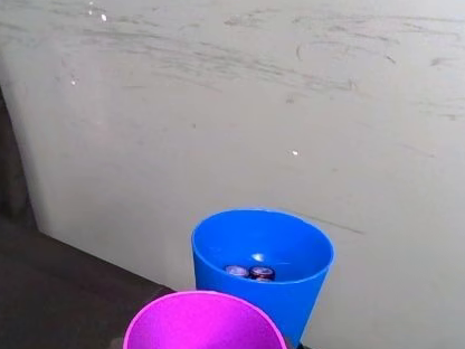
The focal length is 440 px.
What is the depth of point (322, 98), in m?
0.53
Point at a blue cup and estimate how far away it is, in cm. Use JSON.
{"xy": [247, 238], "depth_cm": 23.1}
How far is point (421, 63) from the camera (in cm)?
45.1
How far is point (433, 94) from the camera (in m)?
0.46
